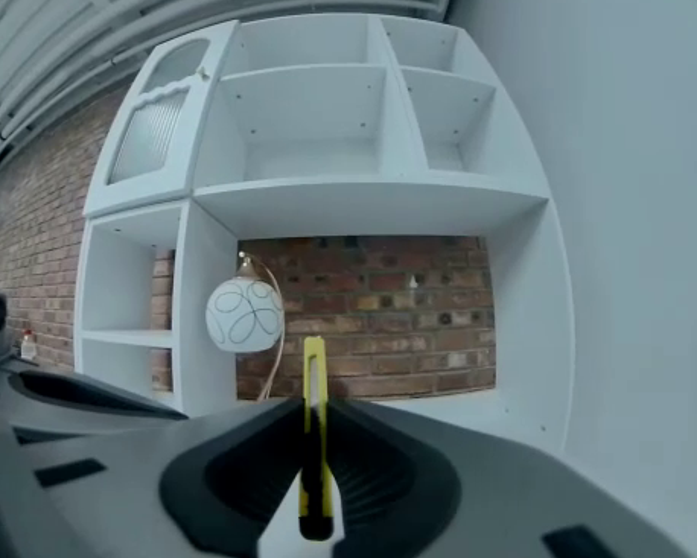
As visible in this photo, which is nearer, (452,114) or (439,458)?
(439,458)

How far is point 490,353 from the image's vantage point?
63.1cm

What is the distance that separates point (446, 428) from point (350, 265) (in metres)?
0.587

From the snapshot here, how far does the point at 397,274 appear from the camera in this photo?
65.1 centimetres

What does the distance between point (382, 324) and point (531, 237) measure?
422 millimetres

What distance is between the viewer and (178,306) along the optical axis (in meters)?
0.305

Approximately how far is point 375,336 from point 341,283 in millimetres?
173

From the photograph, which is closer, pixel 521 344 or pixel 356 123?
pixel 521 344

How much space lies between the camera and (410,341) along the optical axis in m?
0.623

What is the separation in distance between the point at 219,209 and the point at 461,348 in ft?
2.330

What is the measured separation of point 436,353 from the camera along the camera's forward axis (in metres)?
0.622

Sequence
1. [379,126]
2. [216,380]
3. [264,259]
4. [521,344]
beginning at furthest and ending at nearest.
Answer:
[264,259]
[379,126]
[521,344]
[216,380]

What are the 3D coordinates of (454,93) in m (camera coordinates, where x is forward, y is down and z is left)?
(0.474, -0.465, -0.277)

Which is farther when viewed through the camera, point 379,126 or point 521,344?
point 379,126

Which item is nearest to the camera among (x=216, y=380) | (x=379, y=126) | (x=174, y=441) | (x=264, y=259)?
(x=174, y=441)

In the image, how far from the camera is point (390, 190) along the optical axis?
1.263ft

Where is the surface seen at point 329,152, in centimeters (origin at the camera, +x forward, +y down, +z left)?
(63.2, -37.4, 5.0)

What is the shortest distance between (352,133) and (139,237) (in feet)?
2.137

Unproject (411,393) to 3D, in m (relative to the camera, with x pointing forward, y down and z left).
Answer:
(0.599, 0.317, -0.182)

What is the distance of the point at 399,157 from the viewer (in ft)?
1.455

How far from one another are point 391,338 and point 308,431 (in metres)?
0.546

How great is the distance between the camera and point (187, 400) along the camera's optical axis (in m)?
0.294

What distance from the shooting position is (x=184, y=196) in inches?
13.13
